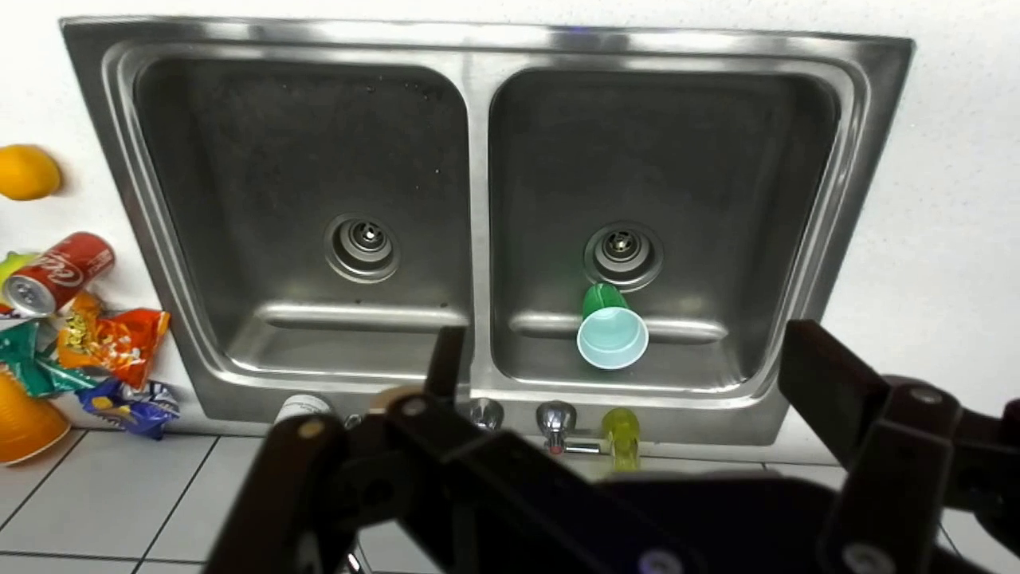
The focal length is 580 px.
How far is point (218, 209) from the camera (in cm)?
78.5
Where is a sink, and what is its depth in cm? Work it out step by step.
Position in the image: (479, 200)
Opposite edges: (132, 226), (845, 248)
Apparent size = sqrt((845 - 132)^2 + (248 - 226)^2) = 713 px
Physical size ≈ 83.3 cm
Depth = focal length * physical size / apparent size = 580 * 83.3 / 713 = 67.8 cm
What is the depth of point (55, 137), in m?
0.644
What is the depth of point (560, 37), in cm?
55.9
